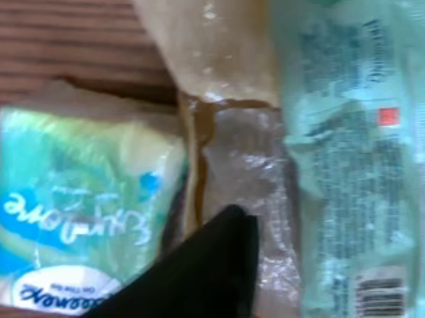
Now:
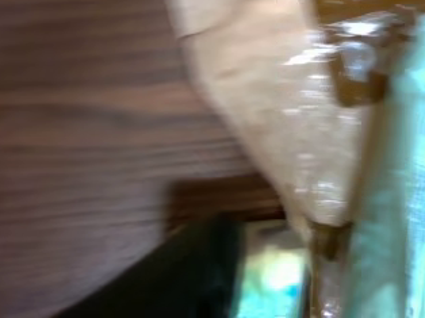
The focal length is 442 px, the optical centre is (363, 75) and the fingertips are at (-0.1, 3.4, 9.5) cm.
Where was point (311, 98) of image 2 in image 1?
out of view
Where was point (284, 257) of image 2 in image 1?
[152, 140]
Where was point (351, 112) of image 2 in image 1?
out of view
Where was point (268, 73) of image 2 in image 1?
out of view
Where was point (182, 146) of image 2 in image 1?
[34, 5]
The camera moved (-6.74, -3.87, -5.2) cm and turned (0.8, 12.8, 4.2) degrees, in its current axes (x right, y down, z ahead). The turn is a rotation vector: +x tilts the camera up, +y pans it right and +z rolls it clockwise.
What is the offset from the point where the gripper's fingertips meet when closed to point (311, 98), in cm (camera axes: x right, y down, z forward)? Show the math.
Same point in image 1: out of view, so can't triangulate
Depth by eye ≈ 15.5 cm
Right of the camera = (x - centre x) · depth / focal length = (311 - 363) · 15.5 / 442 = -1.8 cm
Down from the camera = (y - centre y) · depth / focal length = (98 - 75) · 15.5 / 442 = 0.8 cm
Offset = (right, down, depth) - fingertips = (-1.8, 0.8, 15.5) - (-0.1, 3.4, 9.5) = (-1.7, -2.6, 6.0) cm
Is that point where the fingertips would close? no
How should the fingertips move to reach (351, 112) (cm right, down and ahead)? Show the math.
Same point in image 1: out of view, so can't triangulate
Depth by eye ≈ 15.7 cm
Right of the camera = (x - centre x) · depth / focal length = (351 - 363) · 15.7 / 442 = -0.4 cm
Down from the camera = (y - centre y) · depth / focal length = (112 - 75) · 15.7 / 442 = 1.3 cm
Offset = (right, down, depth) - fingertips = (-0.4, 1.3, 15.7) - (-0.1, 3.4, 9.5) = (-0.3, -2.1, 6.2) cm
Is that point where the fingertips would close? no
